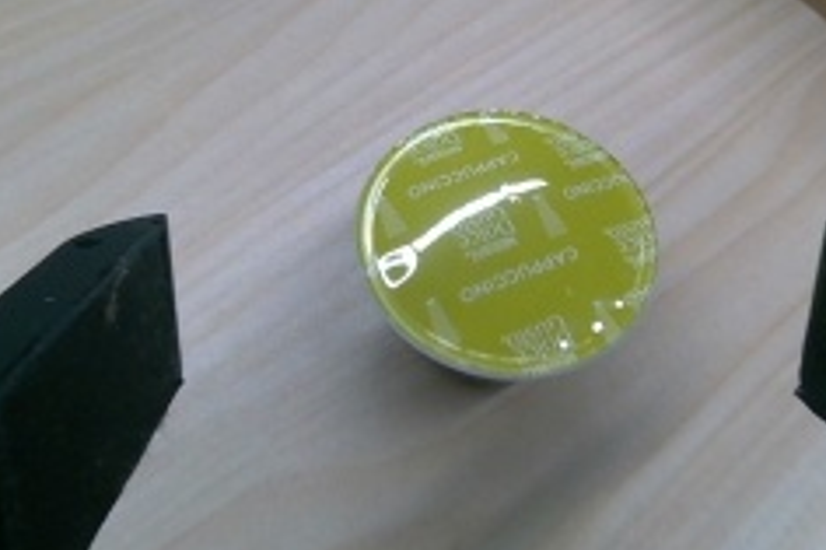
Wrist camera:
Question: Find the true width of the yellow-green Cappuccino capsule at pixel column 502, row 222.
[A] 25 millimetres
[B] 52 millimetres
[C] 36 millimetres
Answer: [B]

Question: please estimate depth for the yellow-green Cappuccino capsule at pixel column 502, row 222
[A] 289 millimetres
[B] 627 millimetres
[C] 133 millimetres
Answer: [C]

